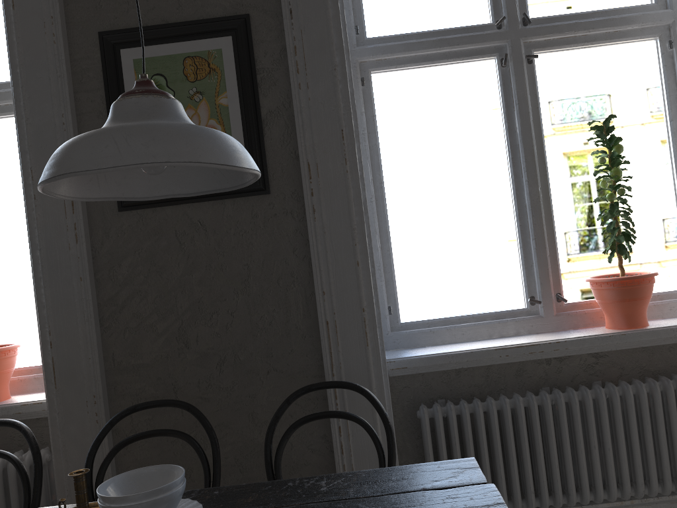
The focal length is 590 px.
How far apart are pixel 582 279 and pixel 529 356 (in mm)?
4096

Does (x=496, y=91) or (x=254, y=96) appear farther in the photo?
(x=496, y=91)

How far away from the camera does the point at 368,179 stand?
93.1 inches

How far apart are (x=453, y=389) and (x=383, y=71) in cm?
130

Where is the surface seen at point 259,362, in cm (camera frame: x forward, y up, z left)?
(199, -37, 35)

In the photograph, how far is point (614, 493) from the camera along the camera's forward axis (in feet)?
6.84

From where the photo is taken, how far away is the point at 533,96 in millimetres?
2389

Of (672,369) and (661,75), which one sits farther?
(661,75)

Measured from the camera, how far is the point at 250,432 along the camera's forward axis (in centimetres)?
199

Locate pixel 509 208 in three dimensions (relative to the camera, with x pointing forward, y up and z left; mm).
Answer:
(5946, 467, -1479)

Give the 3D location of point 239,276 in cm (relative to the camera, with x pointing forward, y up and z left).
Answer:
(200, -8, 42)

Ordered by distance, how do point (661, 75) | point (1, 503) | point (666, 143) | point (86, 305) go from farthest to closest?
point (666, 143) → point (661, 75) → point (1, 503) → point (86, 305)

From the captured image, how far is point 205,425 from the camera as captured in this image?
180cm

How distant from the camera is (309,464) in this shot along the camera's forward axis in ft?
6.51

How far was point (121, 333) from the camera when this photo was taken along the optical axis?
2.00 meters

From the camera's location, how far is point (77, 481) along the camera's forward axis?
143cm

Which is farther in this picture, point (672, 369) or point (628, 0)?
point (628, 0)

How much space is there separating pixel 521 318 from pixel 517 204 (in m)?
0.46

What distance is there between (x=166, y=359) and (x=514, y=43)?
180 cm

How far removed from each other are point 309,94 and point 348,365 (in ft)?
3.01

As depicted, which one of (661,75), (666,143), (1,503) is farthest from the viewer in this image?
(666,143)

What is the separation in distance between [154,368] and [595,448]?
1570 mm

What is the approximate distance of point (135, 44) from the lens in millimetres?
1996
